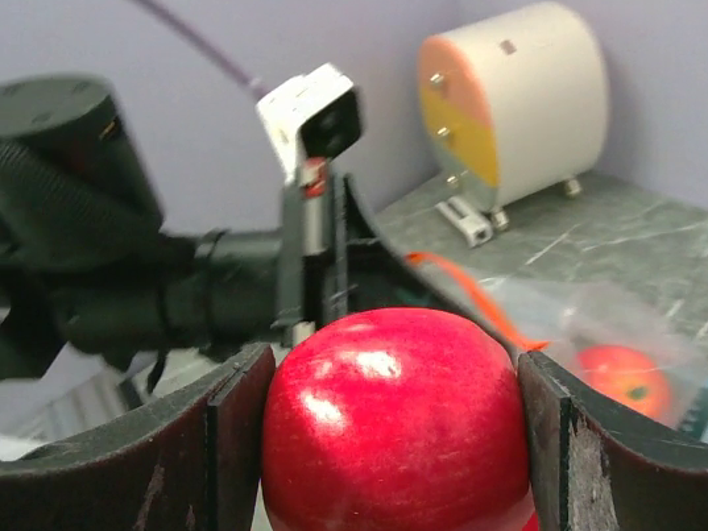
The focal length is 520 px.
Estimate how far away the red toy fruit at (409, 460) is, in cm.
12.1
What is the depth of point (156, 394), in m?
0.66
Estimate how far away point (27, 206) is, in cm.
17.5
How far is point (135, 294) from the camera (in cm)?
22.9
